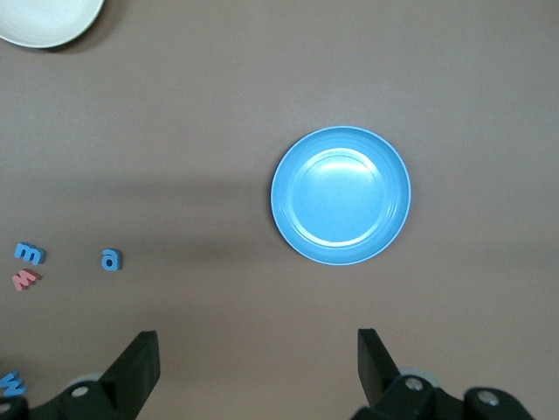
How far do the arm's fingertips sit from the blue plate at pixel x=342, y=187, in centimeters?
35.5cm, roughly.
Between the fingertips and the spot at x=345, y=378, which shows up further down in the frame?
In the frame, the spot at x=345, y=378 appears further down.
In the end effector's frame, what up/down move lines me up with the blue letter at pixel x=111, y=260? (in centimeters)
Move 5.3cm down.
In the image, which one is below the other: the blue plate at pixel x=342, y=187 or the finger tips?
The finger tips appear below the blue plate at pixel x=342, y=187 in the image.
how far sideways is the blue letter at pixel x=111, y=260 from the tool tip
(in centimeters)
Roughly 24.2cm left.
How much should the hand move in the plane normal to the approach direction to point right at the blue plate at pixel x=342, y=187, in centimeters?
It's 10.3cm right and 5.6cm up in the gripper's frame.
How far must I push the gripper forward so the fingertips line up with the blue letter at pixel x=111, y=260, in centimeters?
Around 34.1cm forward.
